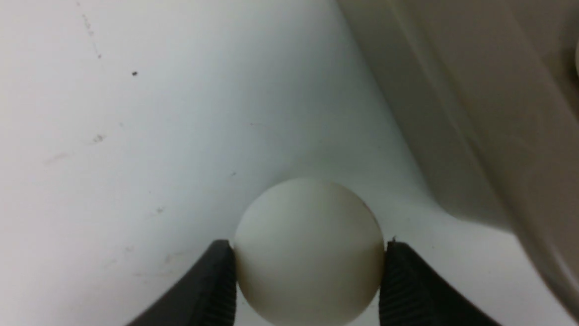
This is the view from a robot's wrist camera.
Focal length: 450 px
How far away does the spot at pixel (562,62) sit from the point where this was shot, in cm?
16.5
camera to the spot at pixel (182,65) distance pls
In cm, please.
15.2
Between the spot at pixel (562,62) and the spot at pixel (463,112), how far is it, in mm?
134
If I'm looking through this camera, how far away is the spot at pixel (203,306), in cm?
8.5
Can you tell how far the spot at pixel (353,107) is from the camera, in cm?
15.4
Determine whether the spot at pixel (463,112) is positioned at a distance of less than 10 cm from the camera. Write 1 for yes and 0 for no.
1
